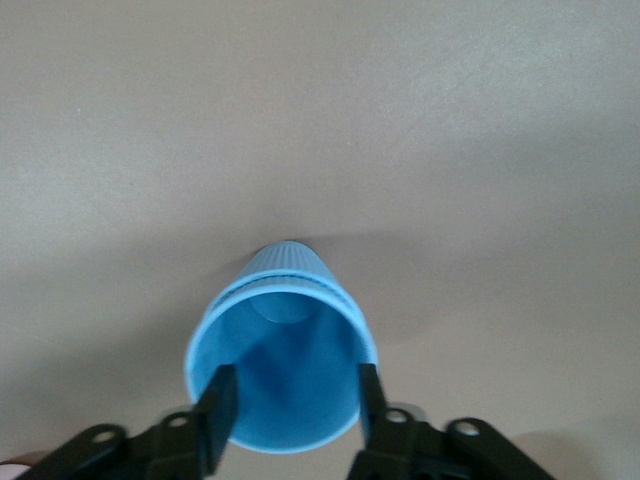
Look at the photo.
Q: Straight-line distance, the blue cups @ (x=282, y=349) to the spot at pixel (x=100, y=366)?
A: Approx. 177 millimeters.
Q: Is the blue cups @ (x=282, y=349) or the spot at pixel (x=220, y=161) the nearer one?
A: The blue cups @ (x=282, y=349).
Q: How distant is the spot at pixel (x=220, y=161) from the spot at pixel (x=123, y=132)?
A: Approx. 72 millimeters.
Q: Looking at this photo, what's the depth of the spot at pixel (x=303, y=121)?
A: Approx. 270 millimeters.
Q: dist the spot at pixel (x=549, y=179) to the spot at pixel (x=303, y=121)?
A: Approx. 180 millimeters.
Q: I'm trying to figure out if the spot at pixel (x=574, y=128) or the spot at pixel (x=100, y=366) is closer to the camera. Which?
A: The spot at pixel (x=574, y=128).
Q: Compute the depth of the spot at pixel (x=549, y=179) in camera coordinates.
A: Approx. 275 millimeters.
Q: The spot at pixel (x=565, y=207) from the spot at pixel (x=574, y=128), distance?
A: Approx. 55 millimeters.
